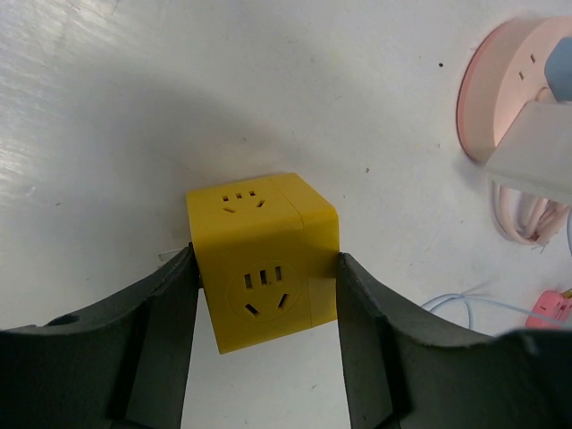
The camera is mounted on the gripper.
In the real scene, the surface at (257, 205) and the surface at (290, 49) are separated by 8.3 cm, point to point.
In the real scene, the surface at (365, 33) and the surface at (442, 284) are separated by 22.7 cm, point to point.
In the real scene, the surface at (108, 59) and the surface at (166, 227) are separated by 8.0 cm, point to point.
